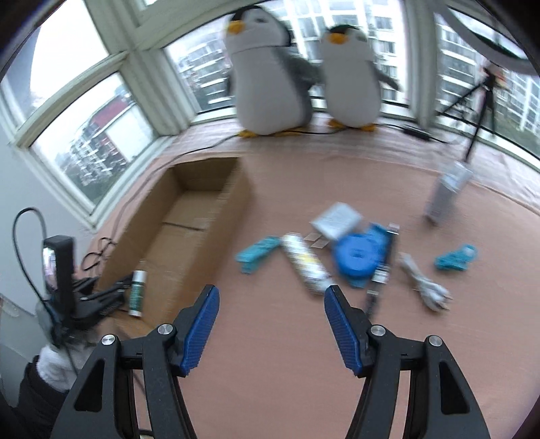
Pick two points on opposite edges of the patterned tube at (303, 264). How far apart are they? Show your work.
True span ≈ 2.8 cm
Edge pixels: (295, 270), (316, 256)
Span in the image = √((316 − 295)² + (270 − 256)²) = 25 px
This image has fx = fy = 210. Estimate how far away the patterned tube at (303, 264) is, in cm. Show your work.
Distance = focal length × true span / span in the image = 210 × 2.8 / 25 = 23.5 cm
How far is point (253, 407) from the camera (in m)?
0.155
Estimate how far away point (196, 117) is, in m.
0.596
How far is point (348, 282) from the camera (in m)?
0.206
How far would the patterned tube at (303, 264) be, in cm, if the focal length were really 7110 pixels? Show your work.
Distance = focal length × true span / span in the image = 7110 × 2.8 / 25 = 796.3 cm
